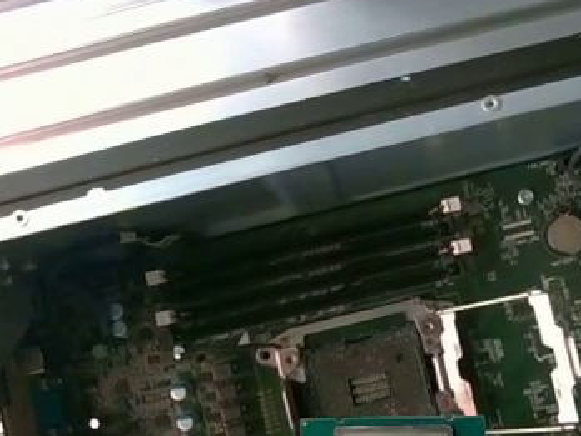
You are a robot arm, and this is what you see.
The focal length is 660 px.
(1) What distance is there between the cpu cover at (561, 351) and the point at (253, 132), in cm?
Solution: roughly 20.9 centimetres
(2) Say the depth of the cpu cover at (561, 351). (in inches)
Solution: roughly 12.3 inches
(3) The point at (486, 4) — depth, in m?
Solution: roughly 0.361 metres
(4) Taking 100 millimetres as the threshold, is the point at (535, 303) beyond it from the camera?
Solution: yes
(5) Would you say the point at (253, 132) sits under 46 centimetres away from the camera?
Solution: yes
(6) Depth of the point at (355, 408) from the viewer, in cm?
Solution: roughly 31.8 centimetres
